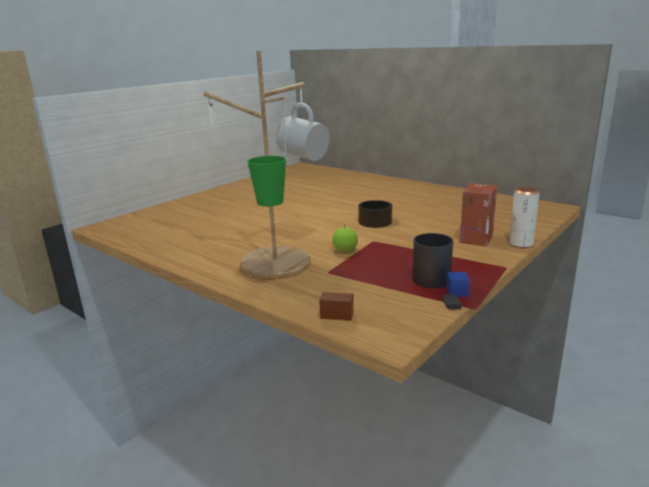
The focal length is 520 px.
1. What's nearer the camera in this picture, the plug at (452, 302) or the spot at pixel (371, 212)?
plug at (452, 302)
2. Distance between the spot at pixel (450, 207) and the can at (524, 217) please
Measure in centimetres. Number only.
34.0
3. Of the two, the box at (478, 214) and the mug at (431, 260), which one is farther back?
box
